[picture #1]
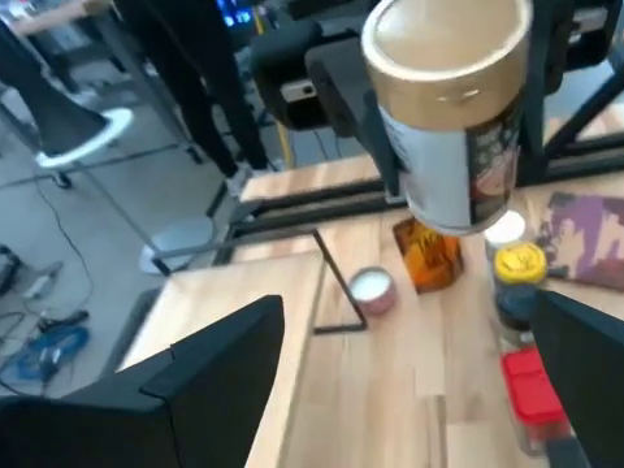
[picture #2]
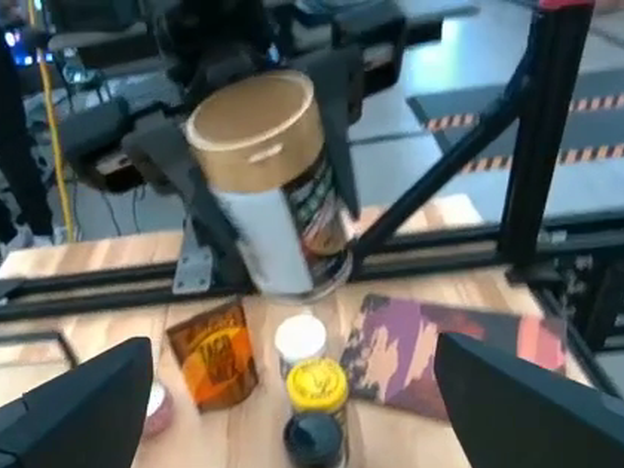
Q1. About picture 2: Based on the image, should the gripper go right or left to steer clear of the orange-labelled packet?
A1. right

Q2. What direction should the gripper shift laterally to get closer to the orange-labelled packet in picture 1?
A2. right

